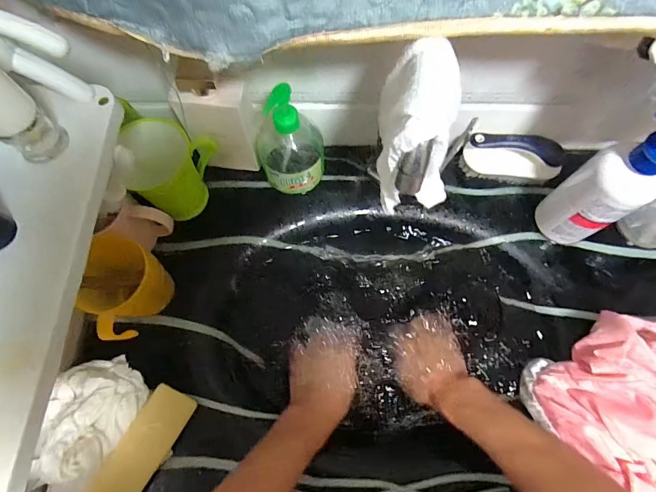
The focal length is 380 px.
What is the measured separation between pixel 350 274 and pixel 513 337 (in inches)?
9.13

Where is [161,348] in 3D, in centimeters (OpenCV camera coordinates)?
(-20.9, 12.8, 47.3)

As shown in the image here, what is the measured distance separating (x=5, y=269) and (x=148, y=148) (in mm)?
242

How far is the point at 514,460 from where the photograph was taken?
14.08 inches

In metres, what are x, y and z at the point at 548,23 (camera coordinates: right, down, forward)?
(0.170, -0.172, 0.292)

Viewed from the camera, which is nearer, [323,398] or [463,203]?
[323,398]

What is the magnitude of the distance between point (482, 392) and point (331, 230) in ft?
0.916

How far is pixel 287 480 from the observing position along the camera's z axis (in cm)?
37.3

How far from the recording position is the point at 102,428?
0.419 metres

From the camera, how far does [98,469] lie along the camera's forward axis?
395 mm

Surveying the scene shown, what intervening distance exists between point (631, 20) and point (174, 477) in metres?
0.600

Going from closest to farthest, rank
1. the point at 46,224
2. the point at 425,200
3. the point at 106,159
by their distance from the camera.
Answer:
the point at 46,224 < the point at 106,159 < the point at 425,200

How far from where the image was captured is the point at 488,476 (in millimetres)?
429

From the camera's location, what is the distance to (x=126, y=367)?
1.492 feet

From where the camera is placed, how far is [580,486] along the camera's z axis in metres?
0.317

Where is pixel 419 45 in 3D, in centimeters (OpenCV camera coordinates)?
(7.2, -15.8, 29.7)

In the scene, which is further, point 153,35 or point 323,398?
point 323,398

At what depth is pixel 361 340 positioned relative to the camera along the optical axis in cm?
49.9

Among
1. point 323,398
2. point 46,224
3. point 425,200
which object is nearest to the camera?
point 46,224

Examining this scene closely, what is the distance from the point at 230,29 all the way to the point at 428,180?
21.2 centimetres

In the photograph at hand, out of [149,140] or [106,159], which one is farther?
[149,140]

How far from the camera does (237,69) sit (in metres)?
0.429

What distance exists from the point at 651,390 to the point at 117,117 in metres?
0.583
